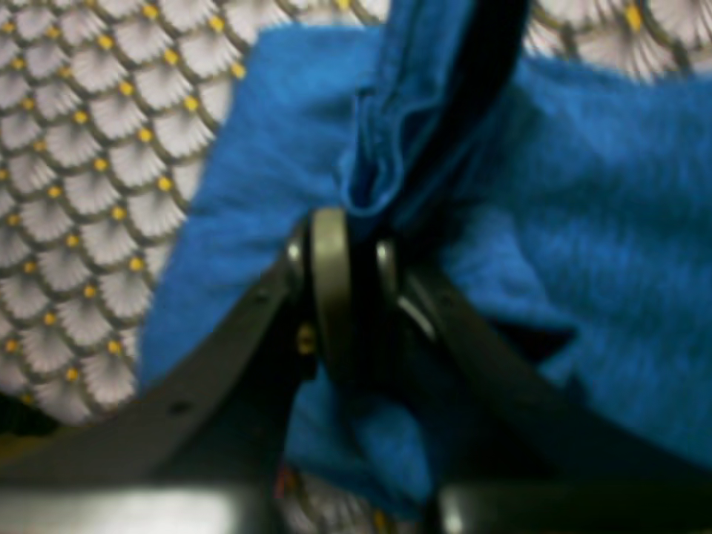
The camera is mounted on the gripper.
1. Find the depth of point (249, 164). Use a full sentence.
From the lens, point (249, 164) is about 16.5 cm away.
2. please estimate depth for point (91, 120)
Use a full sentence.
The camera is separated from point (91, 120) by 19.9 cm.
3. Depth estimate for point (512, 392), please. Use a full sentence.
The z-distance from the camera to point (512, 392) is 6.1 cm.
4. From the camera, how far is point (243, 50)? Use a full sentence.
Point (243, 50) appears at a camera distance of 18.4 cm.
